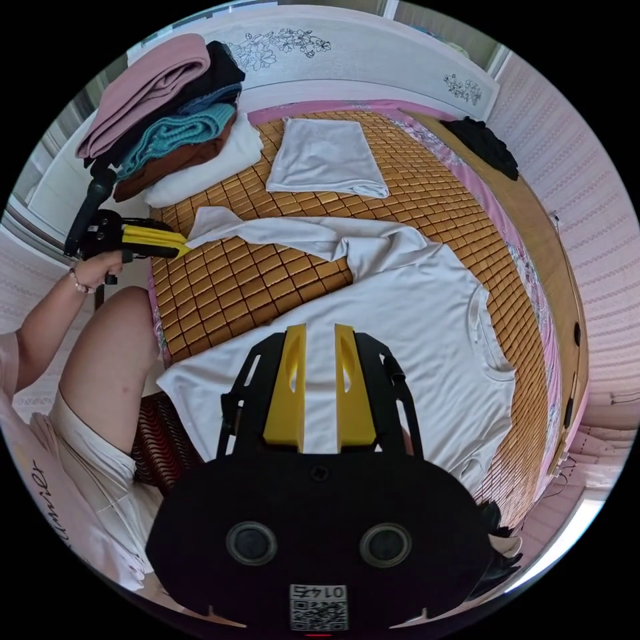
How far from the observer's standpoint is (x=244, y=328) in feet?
0.864

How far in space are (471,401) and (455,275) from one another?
24.4cm

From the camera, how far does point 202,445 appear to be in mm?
237

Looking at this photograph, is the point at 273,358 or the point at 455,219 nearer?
the point at 273,358

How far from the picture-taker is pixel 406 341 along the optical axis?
27.8 centimetres

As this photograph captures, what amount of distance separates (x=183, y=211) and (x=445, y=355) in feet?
1.911

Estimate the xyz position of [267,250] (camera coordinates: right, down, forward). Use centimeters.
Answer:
(-8.7, -12.5, 28.1)

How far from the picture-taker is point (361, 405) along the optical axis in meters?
0.069

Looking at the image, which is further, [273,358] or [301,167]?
[301,167]

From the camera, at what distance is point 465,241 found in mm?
319

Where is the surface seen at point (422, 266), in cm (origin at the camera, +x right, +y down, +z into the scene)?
(17.6, -10.8, 29.0)

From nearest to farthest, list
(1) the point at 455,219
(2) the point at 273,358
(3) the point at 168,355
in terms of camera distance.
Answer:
1. (2) the point at 273,358
2. (3) the point at 168,355
3. (1) the point at 455,219

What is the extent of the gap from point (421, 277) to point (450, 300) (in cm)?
7.1

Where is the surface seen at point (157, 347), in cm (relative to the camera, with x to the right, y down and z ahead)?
(-33.0, 3.9, 28.8)

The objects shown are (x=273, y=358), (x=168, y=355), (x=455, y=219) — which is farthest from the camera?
(x=455, y=219)

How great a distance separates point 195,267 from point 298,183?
24.6 centimetres

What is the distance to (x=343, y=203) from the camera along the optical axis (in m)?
0.305

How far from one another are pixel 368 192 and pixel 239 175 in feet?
0.899

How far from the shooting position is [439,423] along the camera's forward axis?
268mm

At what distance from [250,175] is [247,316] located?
0.310m

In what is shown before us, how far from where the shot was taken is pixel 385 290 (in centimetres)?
28.0

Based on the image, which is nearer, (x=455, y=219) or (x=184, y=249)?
(x=184, y=249)

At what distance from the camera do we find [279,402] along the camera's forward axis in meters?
0.070
